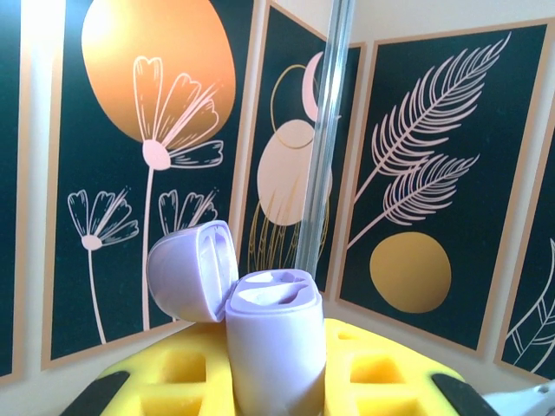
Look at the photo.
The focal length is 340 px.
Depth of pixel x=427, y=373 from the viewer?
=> In this image, the depth of pixel x=427, y=373 is roughly 0.063 m.
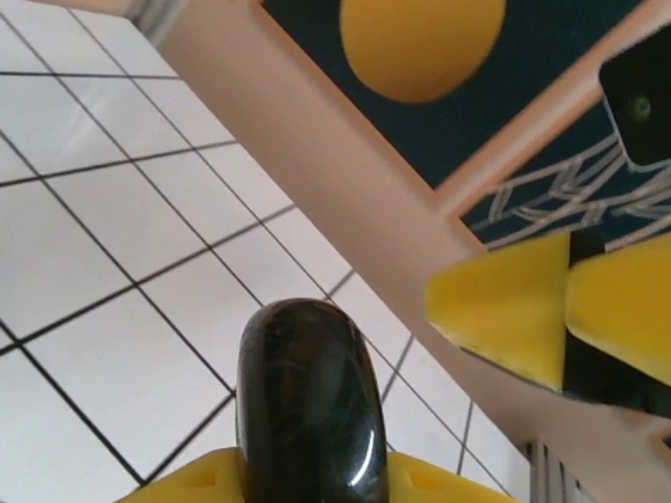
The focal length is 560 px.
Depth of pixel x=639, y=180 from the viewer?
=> In this image, the depth of pixel x=639, y=180 is roughly 0.599 m.
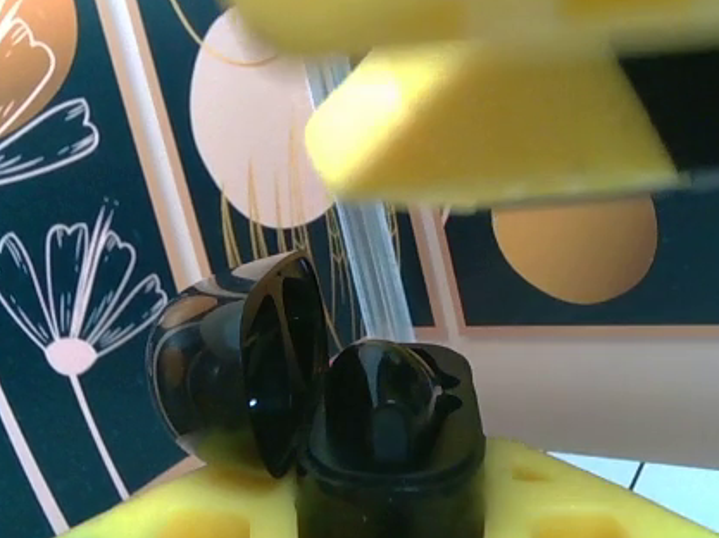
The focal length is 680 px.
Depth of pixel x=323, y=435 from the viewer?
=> In this image, the depth of pixel x=323, y=435 is roughly 0.070 m.
